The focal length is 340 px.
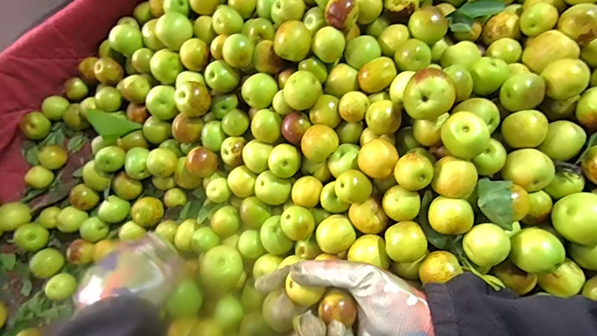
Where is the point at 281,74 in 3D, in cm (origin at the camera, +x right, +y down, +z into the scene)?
(-1.9, -10.8, 39.3)

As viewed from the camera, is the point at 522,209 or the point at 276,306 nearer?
the point at 276,306

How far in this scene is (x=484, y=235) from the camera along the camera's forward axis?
11.69 inches

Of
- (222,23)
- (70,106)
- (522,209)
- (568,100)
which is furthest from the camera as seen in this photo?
(70,106)

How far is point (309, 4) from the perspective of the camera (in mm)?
407

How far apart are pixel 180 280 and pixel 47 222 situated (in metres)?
0.218

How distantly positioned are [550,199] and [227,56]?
1.172 feet

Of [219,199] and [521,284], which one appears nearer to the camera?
[521,284]

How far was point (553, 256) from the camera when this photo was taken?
0.286 meters

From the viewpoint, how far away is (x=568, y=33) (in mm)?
328

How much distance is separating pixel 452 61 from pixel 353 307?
268 mm

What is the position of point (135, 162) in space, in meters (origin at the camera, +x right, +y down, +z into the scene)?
(-0.212, -0.007, 0.440)

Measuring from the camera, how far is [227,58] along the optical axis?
15.16 inches

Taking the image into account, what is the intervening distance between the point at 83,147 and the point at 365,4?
1.466ft

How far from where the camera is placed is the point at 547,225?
317mm

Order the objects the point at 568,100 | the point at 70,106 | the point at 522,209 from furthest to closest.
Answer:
1. the point at 70,106
2. the point at 568,100
3. the point at 522,209

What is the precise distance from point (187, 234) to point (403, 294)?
0.279 metres

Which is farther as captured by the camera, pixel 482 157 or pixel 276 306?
pixel 482 157

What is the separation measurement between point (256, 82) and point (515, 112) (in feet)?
0.871

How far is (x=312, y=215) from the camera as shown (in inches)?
14.67

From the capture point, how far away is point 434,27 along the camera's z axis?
1.168 ft

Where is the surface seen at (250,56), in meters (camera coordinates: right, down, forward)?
(-0.055, -0.126, 0.384)

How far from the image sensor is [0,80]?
446 mm
